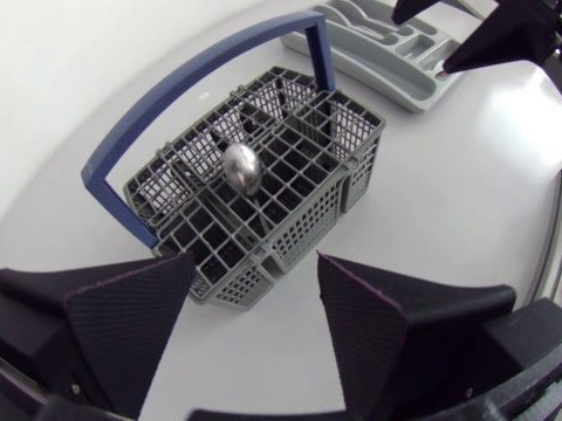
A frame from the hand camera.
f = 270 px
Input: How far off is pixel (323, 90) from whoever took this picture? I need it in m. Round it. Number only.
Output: 0.24
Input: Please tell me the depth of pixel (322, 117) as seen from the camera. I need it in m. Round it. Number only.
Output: 0.23
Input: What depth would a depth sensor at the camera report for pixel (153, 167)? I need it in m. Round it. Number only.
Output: 0.24
